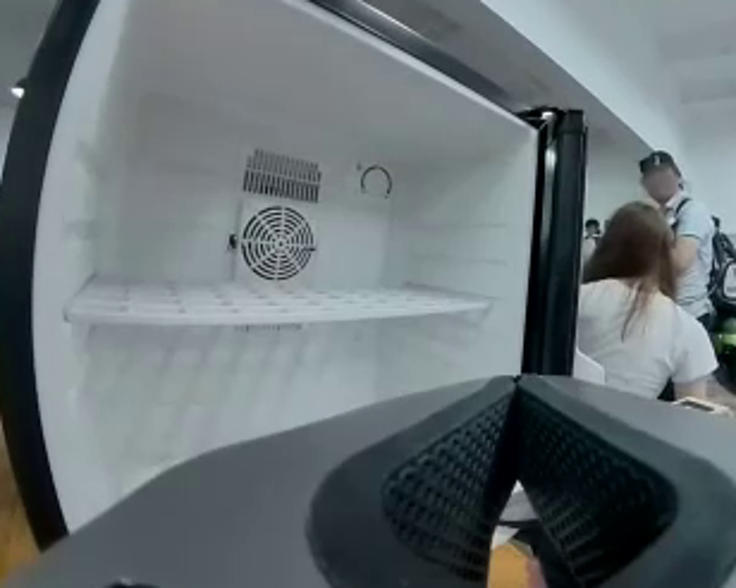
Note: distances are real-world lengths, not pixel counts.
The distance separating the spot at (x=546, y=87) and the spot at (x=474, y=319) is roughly 2.11 m.
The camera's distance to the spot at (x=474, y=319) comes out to 0.41 m.
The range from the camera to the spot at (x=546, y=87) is 1.79 m.
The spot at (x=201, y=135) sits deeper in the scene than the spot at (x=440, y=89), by 0.10 m.
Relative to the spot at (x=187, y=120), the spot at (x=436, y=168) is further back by 0.09 m.
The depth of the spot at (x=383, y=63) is 0.24 m.
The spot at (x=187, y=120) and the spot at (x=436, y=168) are 0.29 m apart.
